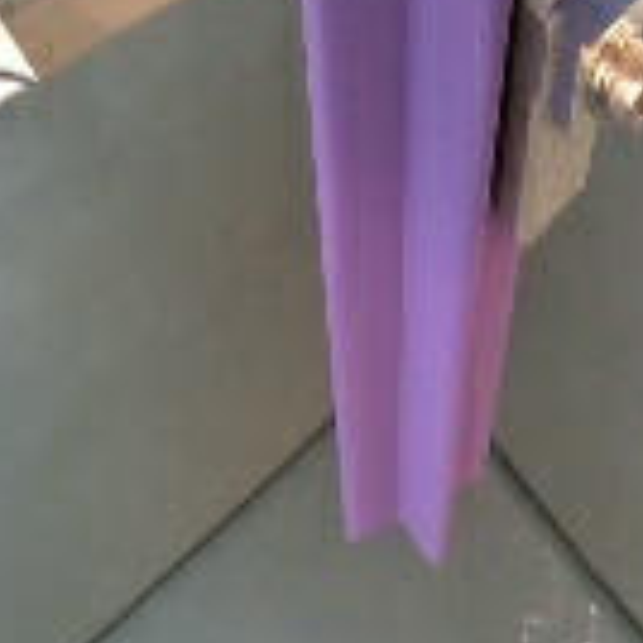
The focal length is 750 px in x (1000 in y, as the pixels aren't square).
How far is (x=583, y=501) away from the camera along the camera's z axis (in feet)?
1.368

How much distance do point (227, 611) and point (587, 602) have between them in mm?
203

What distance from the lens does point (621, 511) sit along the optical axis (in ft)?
1.321

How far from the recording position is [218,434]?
0.449 meters

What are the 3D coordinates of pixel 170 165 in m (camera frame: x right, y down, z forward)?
(-0.082, -0.065, 0.427)

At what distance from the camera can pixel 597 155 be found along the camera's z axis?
420 mm

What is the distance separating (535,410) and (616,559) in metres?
0.078

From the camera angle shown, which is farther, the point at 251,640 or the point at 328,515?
the point at 328,515

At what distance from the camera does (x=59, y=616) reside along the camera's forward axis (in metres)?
0.421

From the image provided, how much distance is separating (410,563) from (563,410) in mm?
111

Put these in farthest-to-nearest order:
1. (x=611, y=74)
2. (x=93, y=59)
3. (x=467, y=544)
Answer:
(x=467, y=544) → (x=93, y=59) → (x=611, y=74)

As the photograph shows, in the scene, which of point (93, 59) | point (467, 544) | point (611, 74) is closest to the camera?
point (611, 74)

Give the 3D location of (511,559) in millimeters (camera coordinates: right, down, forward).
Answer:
(110, 104, 430)

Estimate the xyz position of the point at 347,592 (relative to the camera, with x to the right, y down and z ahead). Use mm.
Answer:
(16, 115, 432)

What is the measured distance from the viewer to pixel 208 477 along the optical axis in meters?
0.448

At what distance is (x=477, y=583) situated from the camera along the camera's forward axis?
1.398 ft

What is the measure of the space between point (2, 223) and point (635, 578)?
0.359 metres

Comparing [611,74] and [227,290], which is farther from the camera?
[227,290]

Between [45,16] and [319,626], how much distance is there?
0.658 meters

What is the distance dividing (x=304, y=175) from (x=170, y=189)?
0.262 ft

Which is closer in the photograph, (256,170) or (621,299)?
(621,299)

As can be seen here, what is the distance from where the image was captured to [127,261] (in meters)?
0.422

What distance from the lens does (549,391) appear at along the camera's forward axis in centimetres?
43.3
